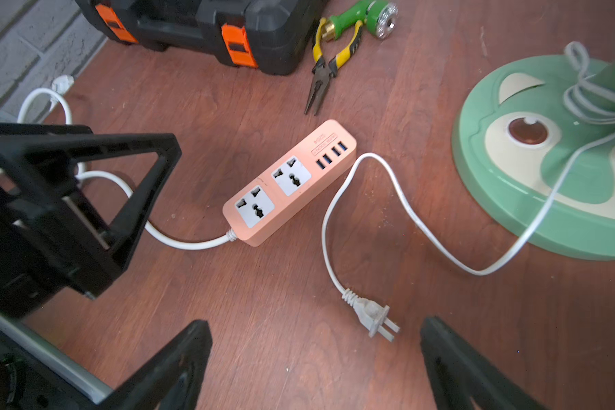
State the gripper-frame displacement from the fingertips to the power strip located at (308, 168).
Left 1.3 centimetres, up 0.5 centimetres, forward 18.1 centimetres

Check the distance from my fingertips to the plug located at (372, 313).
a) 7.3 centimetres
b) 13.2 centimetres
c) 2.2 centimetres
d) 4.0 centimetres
b) 13.2 centimetres

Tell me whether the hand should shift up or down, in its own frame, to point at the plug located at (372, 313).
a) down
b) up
a) down

